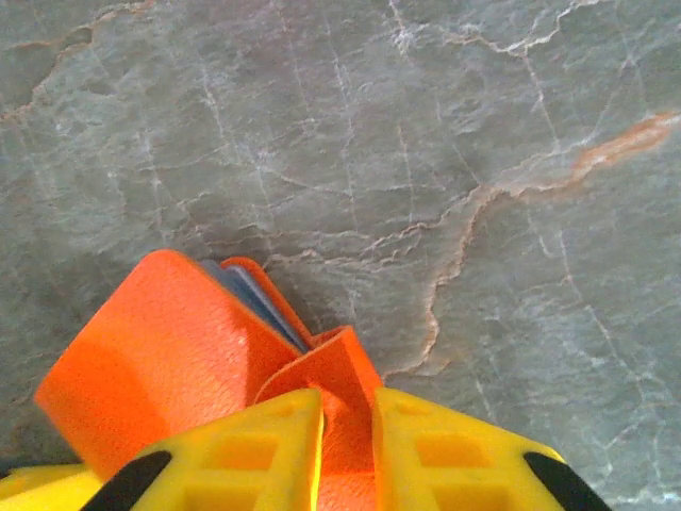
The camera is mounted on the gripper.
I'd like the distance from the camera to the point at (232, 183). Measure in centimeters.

Somewhere near 10.9 centimeters.

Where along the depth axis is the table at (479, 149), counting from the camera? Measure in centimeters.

9.6 centimeters.

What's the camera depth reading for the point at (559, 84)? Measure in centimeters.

I'd say 9.2 centimeters.

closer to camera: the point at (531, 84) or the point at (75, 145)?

The point at (531, 84) is in front.

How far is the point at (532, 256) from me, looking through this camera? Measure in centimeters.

I'd say 9.7 centimeters.

